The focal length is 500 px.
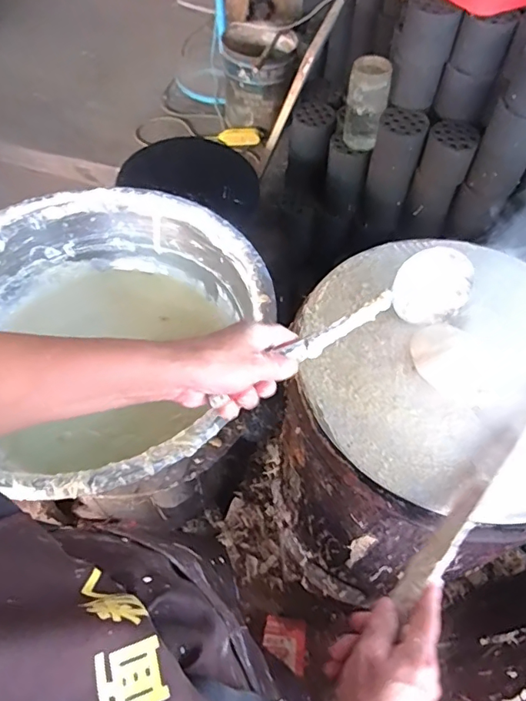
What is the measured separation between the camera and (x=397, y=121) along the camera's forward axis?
1.015 m

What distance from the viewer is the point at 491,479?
1.565ft

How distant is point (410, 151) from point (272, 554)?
3.007 ft

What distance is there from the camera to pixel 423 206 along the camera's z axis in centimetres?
108.7

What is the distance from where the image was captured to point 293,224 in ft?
4.276

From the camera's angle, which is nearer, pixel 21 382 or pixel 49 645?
pixel 49 645

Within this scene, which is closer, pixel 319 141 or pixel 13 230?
pixel 13 230

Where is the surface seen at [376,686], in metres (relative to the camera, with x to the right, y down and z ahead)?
(0.080, 0.237, 0.351)

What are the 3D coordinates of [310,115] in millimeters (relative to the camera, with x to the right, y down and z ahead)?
(111, -552, 1166)

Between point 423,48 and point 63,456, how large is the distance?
1.024m

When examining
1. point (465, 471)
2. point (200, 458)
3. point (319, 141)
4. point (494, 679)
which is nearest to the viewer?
point (465, 471)

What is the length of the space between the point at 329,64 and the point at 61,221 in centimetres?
127.3

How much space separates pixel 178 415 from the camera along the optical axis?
2.868 feet

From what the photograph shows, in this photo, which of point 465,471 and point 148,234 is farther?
point 148,234

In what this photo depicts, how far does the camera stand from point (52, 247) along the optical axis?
96.5 cm

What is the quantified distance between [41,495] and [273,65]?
5.845 ft

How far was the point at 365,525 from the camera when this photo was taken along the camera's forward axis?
58.4 cm

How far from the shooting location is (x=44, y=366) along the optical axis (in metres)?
0.330

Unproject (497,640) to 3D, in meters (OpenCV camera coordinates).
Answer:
(0.312, 0.387, 0.662)

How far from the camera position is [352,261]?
2.171 ft

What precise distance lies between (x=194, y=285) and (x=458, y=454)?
652 mm

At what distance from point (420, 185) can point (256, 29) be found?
1264 mm

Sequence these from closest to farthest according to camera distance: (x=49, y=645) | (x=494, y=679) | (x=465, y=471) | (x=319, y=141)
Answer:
(x=49, y=645) → (x=465, y=471) → (x=494, y=679) → (x=319, y=141)
